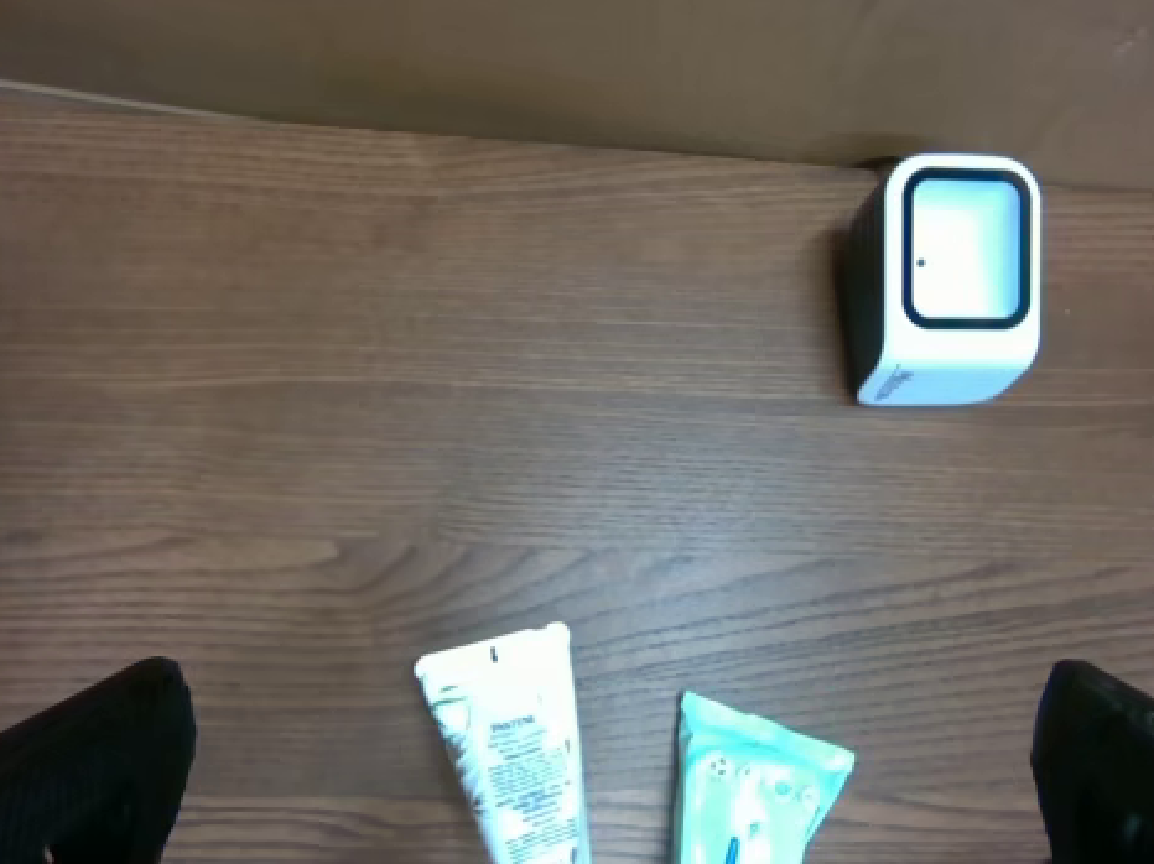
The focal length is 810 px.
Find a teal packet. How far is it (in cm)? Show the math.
Position in the image: (763, 776)
Endpoints: (679, 777), (843, 785)
Apparent size = √((843 - 679)² + (785 - 777)²) = 164 px
Real size ≈ 8.2 cm
Depth = focal length × real size / apparent size = 810 × 8.2 / 164 = 40.5 cm
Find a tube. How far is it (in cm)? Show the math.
Position in the image: (494, 682)
Endpoints: (451, 756), (579, 742)
Apparent size = √((579 - 451)² + (756 - 742)²) = 129 px
Real size ≈ 6.0 cm
Depth = focal length × real size / apparent size = 810 × 6.0 / 129 = 37.7 cm
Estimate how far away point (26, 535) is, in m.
0.401
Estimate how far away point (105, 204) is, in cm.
45.9
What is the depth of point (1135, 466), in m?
0.489
